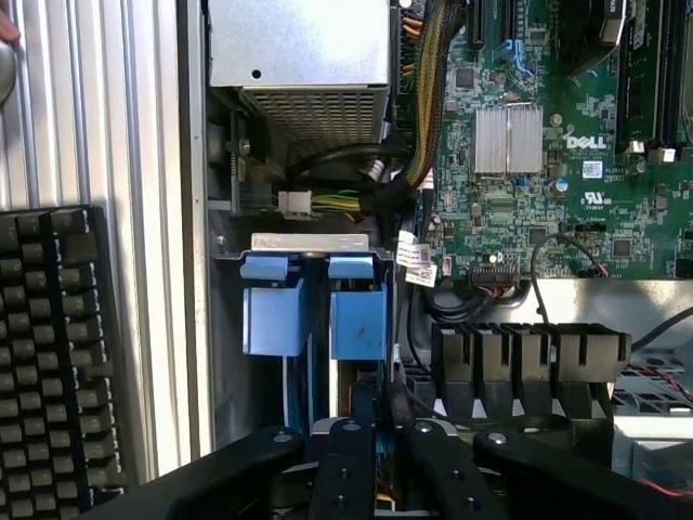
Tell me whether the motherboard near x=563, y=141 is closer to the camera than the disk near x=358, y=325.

no

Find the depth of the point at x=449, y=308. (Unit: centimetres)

Around 30 centimetres.

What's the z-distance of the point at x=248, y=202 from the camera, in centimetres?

It's roughly 18 centimetres from the lens.

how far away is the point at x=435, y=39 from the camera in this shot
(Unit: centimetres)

Approximately 21 centimetres.

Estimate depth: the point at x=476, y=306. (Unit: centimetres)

It's roughly 29 centimetres from the lens.

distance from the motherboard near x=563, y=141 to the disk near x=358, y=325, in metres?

0.22 metres

